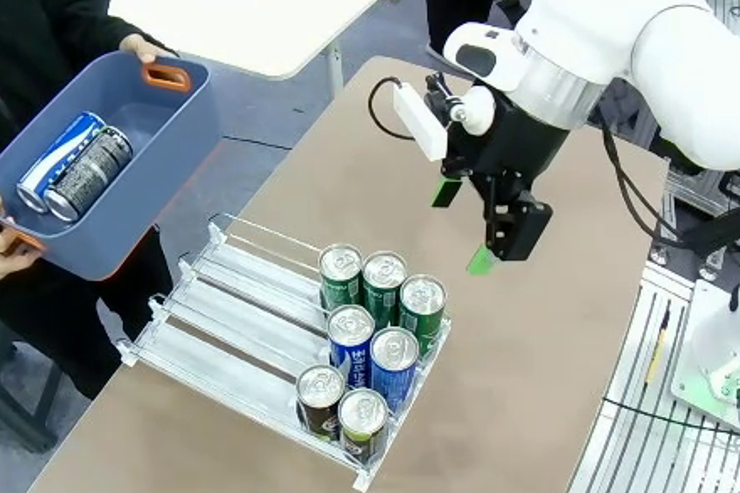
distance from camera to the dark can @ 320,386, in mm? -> It's roughly 638 mm from the lens.
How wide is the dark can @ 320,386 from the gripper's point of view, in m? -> It measures about 0.044 m.
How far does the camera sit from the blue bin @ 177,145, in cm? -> Roughly 65.7 cm from the viewpoint.
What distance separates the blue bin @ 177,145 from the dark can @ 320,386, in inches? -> That's roughly 12.3 in.
